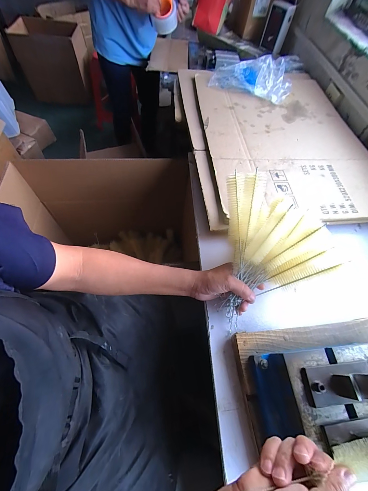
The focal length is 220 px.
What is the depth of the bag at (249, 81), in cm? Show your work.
Edges: (215, 71), (290, 91)
True span ≈ 30.5 cm
Span in the image = √((290 − 215)² + (91 − 71)²) = 78 px
Distance = focal length × true span / span in the image = 220 × 30.5 / 78 = 86.0 cm
